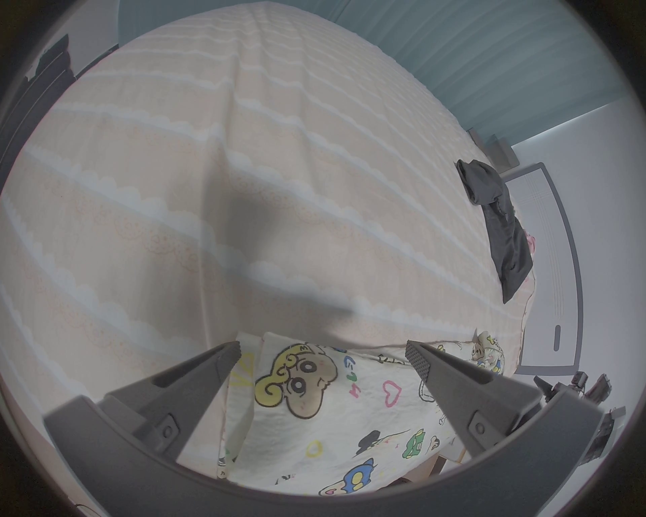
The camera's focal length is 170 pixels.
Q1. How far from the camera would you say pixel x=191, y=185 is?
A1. About 0.102 m

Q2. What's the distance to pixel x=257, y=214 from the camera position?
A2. About 0.123 m

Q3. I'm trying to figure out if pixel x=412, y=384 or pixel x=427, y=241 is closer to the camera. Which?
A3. Pixel x=412, y=384

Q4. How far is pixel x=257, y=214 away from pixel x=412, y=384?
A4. About 0.192 m

